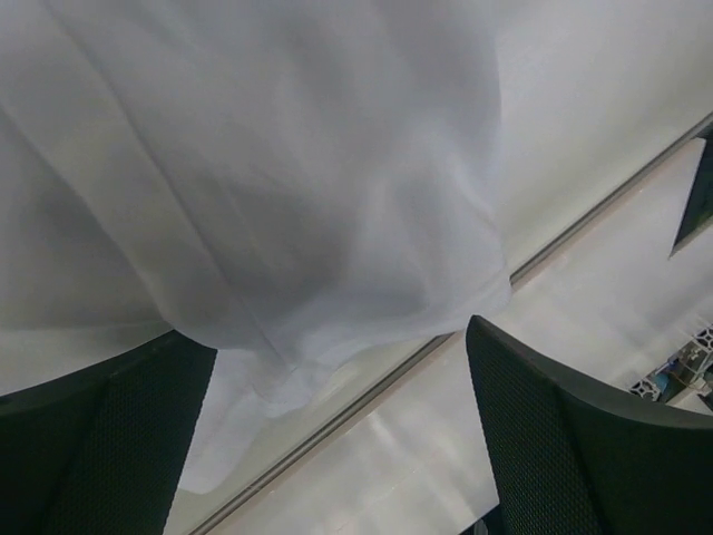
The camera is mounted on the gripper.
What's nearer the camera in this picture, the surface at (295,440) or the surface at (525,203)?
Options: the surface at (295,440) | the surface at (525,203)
the surface at (525,203)
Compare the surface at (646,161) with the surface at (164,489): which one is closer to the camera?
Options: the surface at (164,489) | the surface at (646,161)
the surface at (164,489)
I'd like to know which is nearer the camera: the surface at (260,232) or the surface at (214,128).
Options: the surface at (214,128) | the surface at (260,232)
the surface at (214,128)
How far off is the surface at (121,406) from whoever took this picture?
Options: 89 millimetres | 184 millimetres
89 millimetres
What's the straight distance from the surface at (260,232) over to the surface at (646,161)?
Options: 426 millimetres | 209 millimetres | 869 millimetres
209 millimetres
